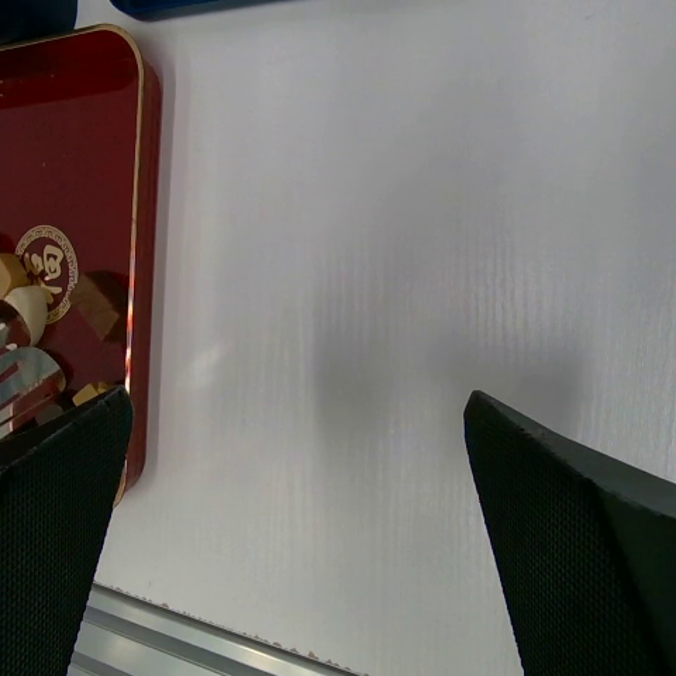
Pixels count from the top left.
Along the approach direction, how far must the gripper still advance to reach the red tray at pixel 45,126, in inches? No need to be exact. approx. 8in
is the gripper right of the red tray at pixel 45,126 yep
